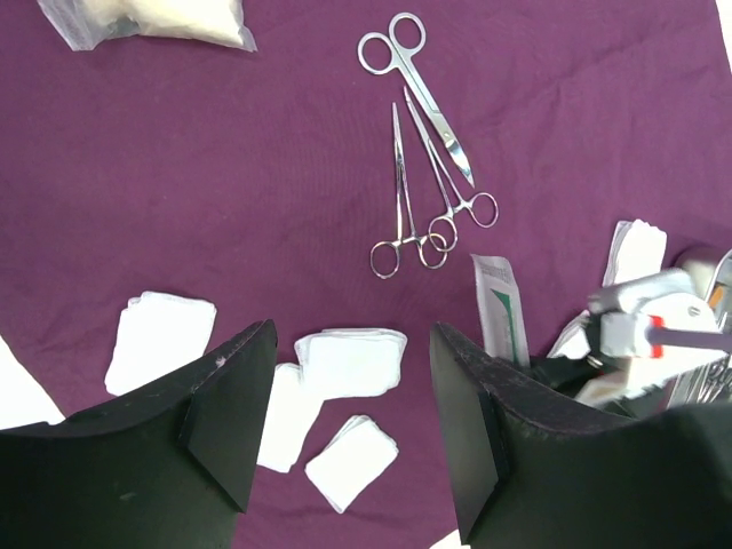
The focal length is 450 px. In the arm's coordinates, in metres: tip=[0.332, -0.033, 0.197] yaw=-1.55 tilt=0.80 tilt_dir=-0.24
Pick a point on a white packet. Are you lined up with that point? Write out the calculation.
White packet: pixel (85, 23)
Going straight down, the gripper lands at: (296, 273)
Error right in the picture ≈ -0.116 m
Error up in the picture ≈ 0.145 m
Picture right, in the arm's axes = (cos(yaw), sin(yaw)) = (cos(-1.55), sin(-1.55)) = (0.021, -1.000)
Picture up, in the arm's axes = (-sin(yaw), cos(yaw)) = (1.000, 0.021)
Move = error right × picture right + error up × picture up = -0.116 × (0.021, -1.000) + 0.145 × (1.000, 0.021) = (0.143, 0.119) m
Target = tip + move = (0.332, -0.033) + (0.143, 0.119) = (0.475, 0.086) m
Length of the move = √(0.143² + 0.119²) = 0.186 m
Lined up (within 0.02 m)? 0.186 ≥ 0.02, so no
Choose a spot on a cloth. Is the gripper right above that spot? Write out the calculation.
Cloth: pixel (361, 451)
Going straight down, the gripper lands at: (296, 273)
Error right in the picture ≈ 0.049 m
Error up in the picture ≈ -0.146 m
Picture right, in the arm's axes = (cos(yaw), sin(yaw)) = (cos(-1.55), sin(-1.55)) = (0.021, -1.000)
Picture up, in the arm's axes = (-sin(yaw), cos(yaw)) = (1.000, 0.021)
Move = error right × picture right + error up × picture up = 0.049 × (0.021, -1.000) + (-0.146) × (1.000, 0.021) = (-0.145, -0.052) m
Target = tip + move = (0.332, -0.033) + (-0.145, -0.052) = (0.187, -0.085) m
Length of the move = √((-0.145)² + (-0.052)²) = 0.154 m
Lined up (within 0.02 m)? 0.154 ≥ 0.02, so no
